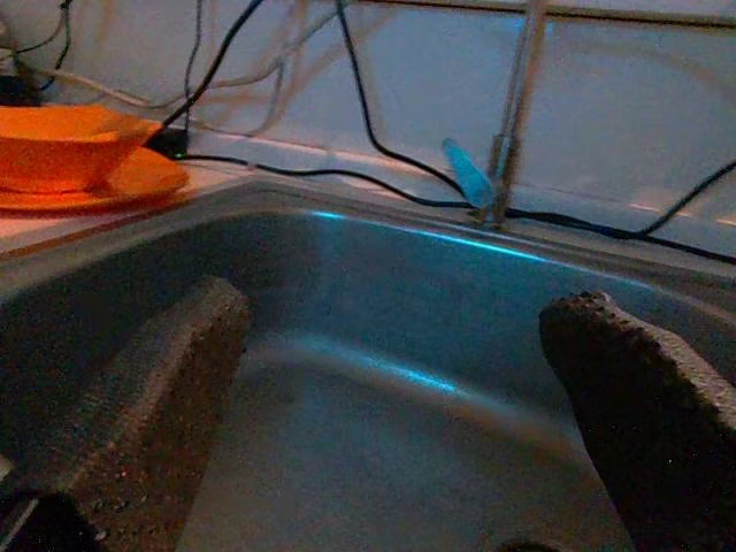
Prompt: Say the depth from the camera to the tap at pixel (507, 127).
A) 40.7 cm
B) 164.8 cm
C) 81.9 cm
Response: A)

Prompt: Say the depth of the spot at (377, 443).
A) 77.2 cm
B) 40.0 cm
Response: B)

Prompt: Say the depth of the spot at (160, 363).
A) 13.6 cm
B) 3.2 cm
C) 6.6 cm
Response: C)

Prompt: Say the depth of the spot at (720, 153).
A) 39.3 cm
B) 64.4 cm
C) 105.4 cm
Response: A)

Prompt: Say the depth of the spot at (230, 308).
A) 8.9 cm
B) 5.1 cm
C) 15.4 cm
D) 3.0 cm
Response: A)

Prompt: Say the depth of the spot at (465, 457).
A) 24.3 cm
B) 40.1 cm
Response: B)

